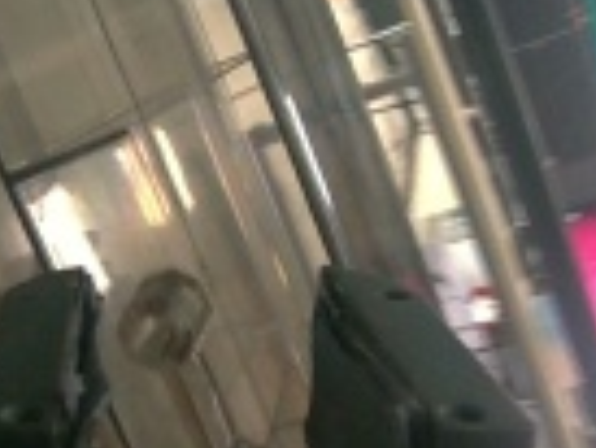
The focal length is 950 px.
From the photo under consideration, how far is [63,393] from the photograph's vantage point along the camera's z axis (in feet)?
0.25

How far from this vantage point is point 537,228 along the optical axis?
1134 mm

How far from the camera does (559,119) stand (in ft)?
5.59

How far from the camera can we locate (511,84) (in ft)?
3.68

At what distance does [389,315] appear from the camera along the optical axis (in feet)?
0.31

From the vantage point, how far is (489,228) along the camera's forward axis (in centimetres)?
140.7

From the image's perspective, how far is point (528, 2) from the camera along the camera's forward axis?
166.5 cm

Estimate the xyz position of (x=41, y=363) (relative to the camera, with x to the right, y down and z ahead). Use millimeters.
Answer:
(-23, 12, 81)

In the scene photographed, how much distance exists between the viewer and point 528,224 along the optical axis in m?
1.14

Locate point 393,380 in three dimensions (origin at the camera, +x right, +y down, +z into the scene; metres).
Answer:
(0.008, 0.013, 0.083)

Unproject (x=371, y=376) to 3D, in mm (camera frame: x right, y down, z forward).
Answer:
(6, 13, 85)

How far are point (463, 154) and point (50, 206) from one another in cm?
130.9

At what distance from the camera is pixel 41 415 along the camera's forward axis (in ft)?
0.24
